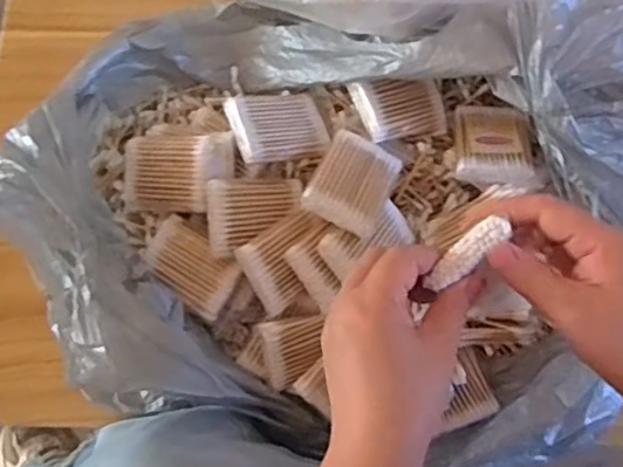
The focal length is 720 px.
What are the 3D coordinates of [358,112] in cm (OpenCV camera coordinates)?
(3.8, -9.5, 56.7)

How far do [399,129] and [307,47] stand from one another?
0.101 meters

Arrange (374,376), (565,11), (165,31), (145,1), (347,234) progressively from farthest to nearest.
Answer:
(145,1) > (165,31) > (347,234) > (565,11) > (374,376)

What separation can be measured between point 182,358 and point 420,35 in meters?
0.298

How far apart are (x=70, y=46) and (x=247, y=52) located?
194mm

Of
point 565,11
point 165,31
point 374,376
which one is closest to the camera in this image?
point 374,376

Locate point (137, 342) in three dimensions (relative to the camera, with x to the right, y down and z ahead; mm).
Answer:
(-117, 74, 497)

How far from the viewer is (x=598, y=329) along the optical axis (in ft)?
1.224

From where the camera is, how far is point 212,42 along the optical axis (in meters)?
0.610

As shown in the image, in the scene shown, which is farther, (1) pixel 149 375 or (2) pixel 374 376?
(1) pixel 149 375

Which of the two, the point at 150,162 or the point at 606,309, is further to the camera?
the point at 150,162

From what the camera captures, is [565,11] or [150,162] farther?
[150,162]

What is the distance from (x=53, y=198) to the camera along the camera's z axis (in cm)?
49.1

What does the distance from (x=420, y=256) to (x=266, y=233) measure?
174 mm

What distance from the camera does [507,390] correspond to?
557mm

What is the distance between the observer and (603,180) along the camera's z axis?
504 mm

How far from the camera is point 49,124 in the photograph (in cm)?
54.2

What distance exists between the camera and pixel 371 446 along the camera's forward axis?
357 millimetres

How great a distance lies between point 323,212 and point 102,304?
16.5 cm

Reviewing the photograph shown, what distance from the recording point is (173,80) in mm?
628

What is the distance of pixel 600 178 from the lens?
1.646 feet

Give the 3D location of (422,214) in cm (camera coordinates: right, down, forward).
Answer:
(9.0, -1.5, 58.0)

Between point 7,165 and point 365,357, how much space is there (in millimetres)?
303
